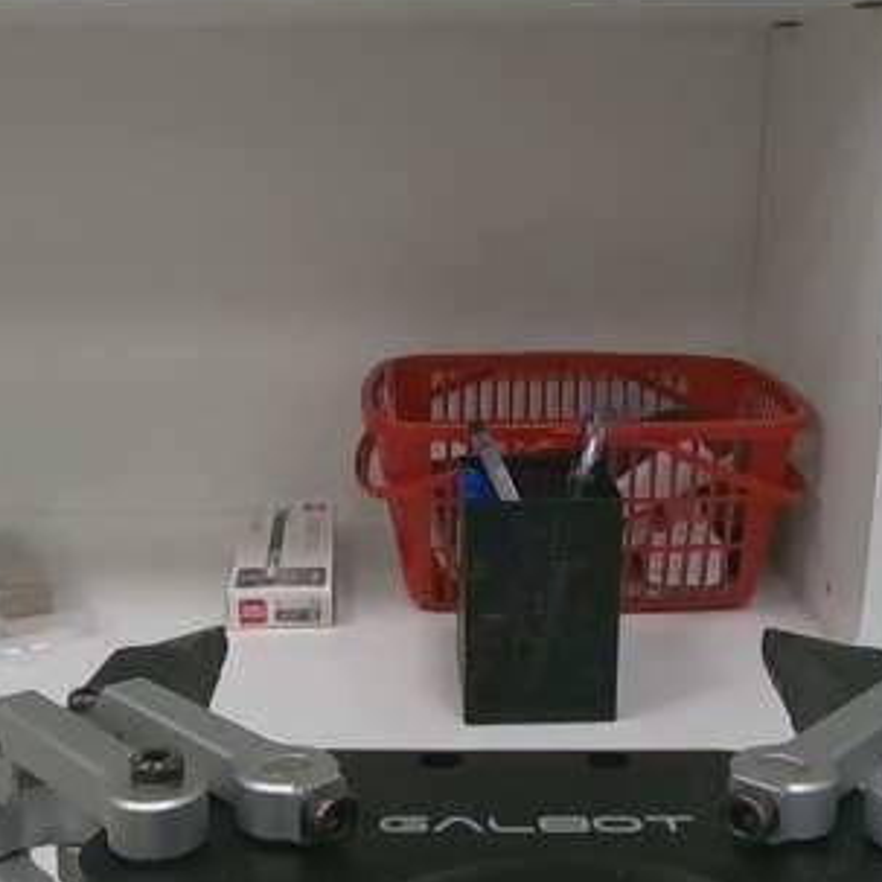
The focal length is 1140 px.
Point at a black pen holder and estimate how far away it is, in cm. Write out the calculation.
Pixel: (542, 557)
Edge pixels: (541, 458), (541, 720)
Apparent size = 720 - 458 = 262 px
Real size: about 12.8 cm
Distance from the camera = focal length * real size / apparent size = 1140 * 12.8 / 262 = 55.7 cm
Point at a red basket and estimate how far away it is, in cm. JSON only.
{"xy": [702, 426], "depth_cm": 60.0}
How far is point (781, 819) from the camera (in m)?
0.124
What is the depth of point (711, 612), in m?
0.649
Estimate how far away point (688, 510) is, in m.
0.628
